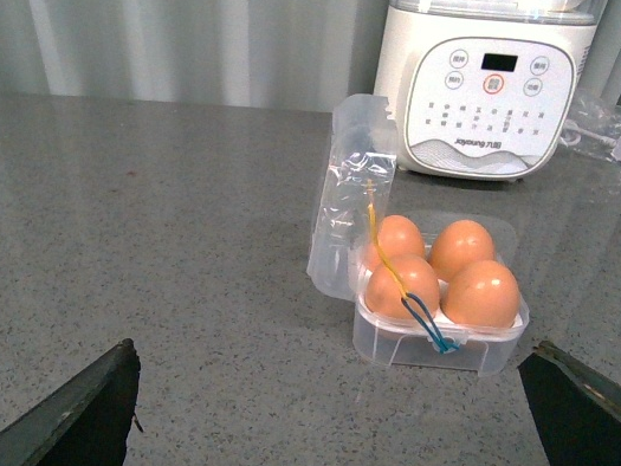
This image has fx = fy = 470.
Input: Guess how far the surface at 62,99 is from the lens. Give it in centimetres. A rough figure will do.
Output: around 75 centimetres
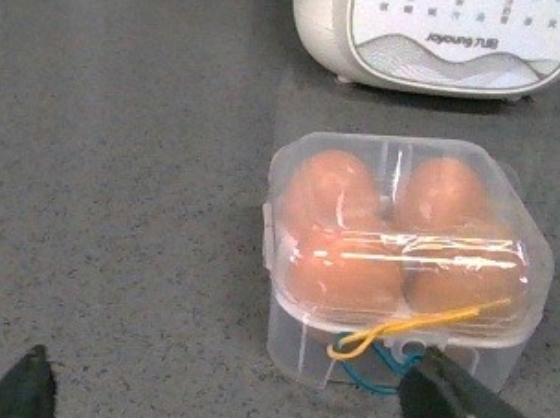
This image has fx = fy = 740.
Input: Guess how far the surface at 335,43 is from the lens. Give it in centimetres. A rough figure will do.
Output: around 53 centimetres
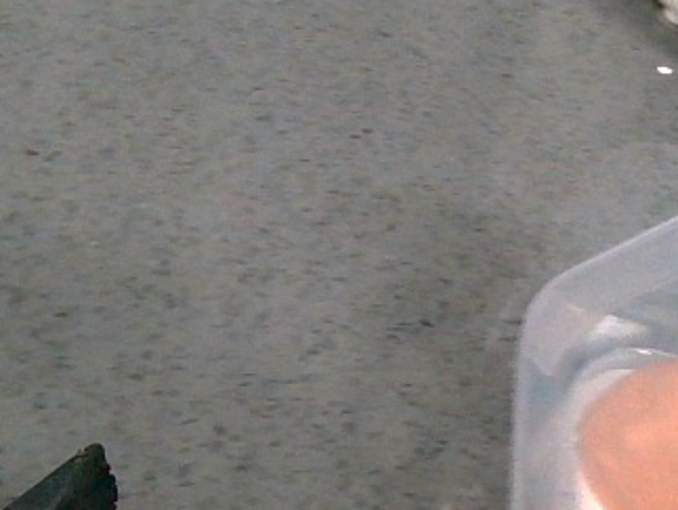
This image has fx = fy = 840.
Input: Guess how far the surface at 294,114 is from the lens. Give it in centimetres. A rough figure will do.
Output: around 30 centimetres
